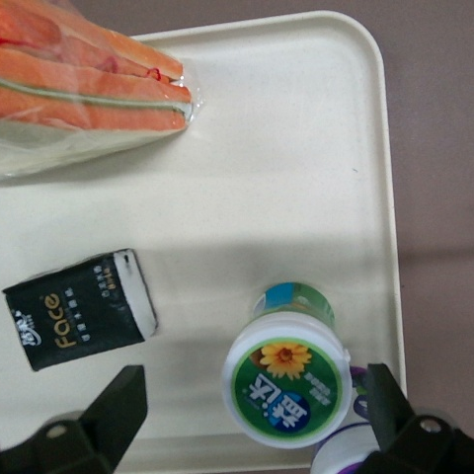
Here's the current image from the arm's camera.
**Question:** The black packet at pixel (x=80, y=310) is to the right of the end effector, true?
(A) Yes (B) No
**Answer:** (B) No

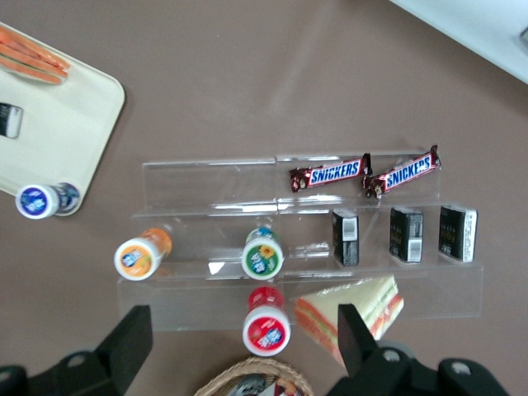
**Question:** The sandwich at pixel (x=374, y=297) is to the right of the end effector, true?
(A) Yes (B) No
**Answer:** (A) Yes

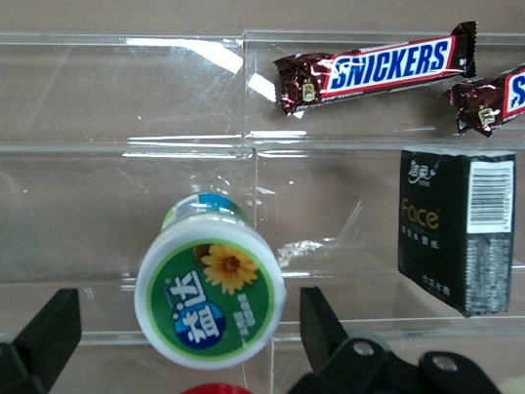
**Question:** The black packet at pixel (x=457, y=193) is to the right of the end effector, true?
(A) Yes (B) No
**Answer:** (A) Yes

